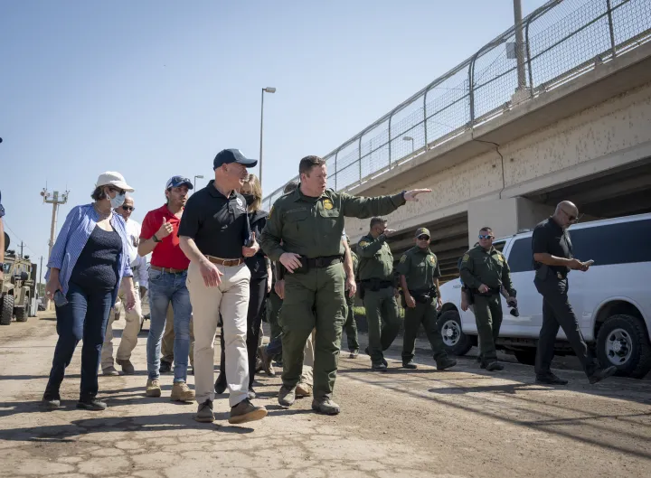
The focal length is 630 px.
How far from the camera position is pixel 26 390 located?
531 cm

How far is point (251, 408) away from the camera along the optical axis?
3.84m

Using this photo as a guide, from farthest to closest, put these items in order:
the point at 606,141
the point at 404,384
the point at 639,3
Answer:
1. the point at 606,141
2. the point at 639,3
3. the point at 404,384

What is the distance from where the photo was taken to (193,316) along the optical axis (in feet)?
14.0

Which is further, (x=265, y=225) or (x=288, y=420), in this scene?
(x=265, y=225)

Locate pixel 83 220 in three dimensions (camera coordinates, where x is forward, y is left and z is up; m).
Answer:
(4.55, 1.75, 0.13)

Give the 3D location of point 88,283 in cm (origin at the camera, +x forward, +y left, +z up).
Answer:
(450, 169, -32)

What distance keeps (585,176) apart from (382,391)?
871cm

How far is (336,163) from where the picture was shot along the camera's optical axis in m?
21.9

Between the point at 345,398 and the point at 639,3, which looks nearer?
the point at 345,398

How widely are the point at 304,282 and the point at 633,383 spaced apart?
14.4 feet

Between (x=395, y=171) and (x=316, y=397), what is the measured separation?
1430 centimetres

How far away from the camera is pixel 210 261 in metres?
4.18

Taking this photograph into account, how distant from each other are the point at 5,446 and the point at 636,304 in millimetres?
6746

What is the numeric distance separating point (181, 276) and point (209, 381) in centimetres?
138

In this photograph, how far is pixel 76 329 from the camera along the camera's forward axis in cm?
438

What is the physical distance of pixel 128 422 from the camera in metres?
4.00

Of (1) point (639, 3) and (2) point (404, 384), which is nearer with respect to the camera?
(2) point (404, 384)

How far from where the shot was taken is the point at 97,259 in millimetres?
4570

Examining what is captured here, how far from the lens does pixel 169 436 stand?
142 inches

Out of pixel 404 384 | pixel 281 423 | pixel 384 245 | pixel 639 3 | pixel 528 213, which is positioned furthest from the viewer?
pixel 528 213

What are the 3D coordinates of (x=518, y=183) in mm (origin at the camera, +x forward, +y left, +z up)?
(14508, -4443, 1269)

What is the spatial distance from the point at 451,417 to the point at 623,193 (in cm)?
1168
